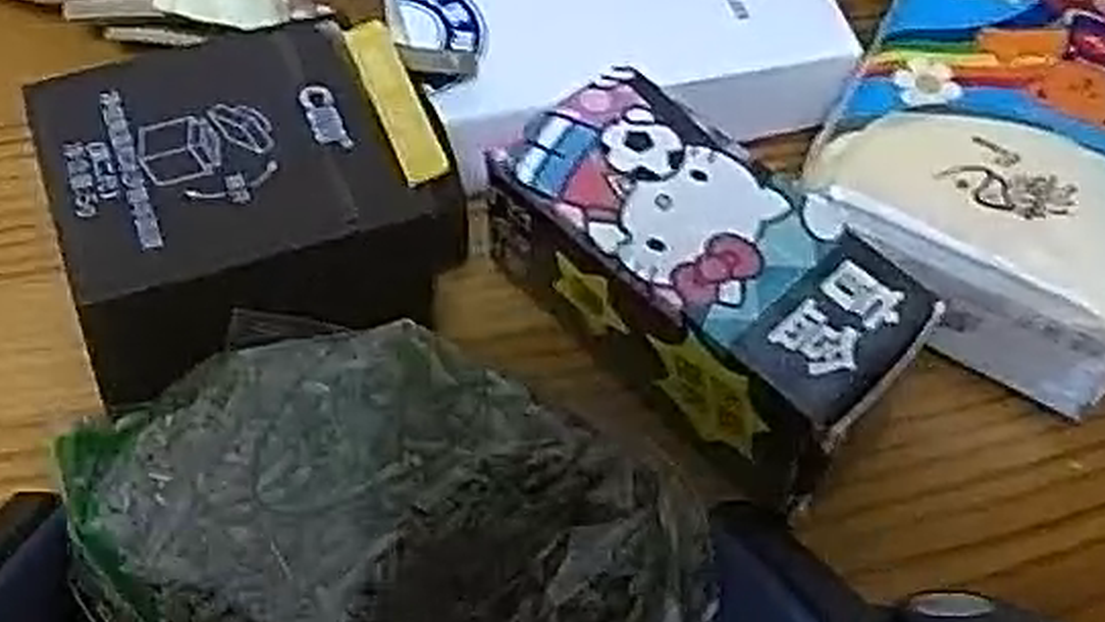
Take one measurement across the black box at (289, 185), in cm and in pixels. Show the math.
Actual span ≈ 4.3 cm
Edges: (59, 249), (443, 143)
Span in pixels = √((443 − 59)² + (249 − 143)²) = 398 px
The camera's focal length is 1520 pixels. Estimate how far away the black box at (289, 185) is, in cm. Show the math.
Distance from the camera = focal length × actual span / span in pixels = 1520 × 4.3 / 398 = 16.4 cm
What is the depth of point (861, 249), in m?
0.167
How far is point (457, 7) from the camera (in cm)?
20.3
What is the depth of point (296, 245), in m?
0.156
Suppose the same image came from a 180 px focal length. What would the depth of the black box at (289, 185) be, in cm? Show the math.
Distance from the camera = focal length × actual span / span in pixels = 180 × 4.3 / 398 = 1.9 cm
